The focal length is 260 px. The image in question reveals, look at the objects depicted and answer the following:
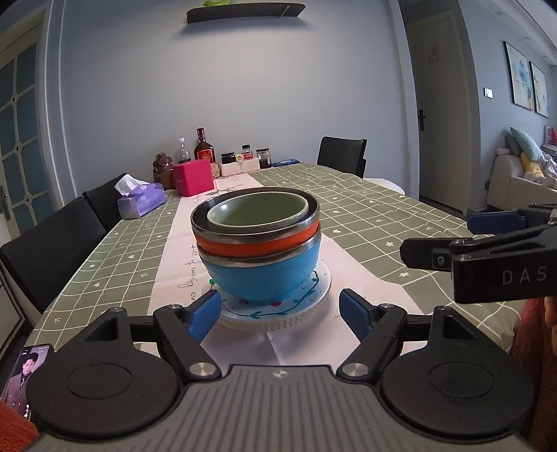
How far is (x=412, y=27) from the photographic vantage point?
2.022m

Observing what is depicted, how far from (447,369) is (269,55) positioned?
145.4cm

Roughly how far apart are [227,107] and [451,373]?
4.426 feet

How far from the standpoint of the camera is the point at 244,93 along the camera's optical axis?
117.9 centimetres

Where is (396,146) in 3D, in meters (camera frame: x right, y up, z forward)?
(0.767, 0.559, 1.514)

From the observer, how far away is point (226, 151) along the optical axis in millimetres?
1255

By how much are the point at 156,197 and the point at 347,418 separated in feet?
2.910

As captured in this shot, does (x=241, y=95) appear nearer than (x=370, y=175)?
Yes

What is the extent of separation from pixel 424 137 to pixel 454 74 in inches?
35.52

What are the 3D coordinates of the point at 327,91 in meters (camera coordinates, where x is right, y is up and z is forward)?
(0.268, 0.784, 1.284)

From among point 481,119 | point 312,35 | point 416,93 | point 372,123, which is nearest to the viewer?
point 312,35

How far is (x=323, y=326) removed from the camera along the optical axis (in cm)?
24.7

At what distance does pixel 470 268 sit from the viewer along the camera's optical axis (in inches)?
3.16

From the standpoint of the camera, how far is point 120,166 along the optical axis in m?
1.125

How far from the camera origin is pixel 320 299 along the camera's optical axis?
0.248 metres

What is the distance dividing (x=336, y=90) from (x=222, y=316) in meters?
1.430

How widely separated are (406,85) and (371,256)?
157.4 centimetres

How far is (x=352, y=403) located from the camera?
0.157 feet

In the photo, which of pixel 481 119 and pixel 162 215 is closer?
pixel 162 215

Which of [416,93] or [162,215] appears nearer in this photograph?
[162,215]

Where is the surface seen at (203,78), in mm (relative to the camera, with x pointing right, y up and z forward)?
(-379, 772, 1096)

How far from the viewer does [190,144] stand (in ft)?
3.915

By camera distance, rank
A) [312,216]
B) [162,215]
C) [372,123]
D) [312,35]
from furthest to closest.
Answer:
[372,123], [312,35], [162,215], [312,216]
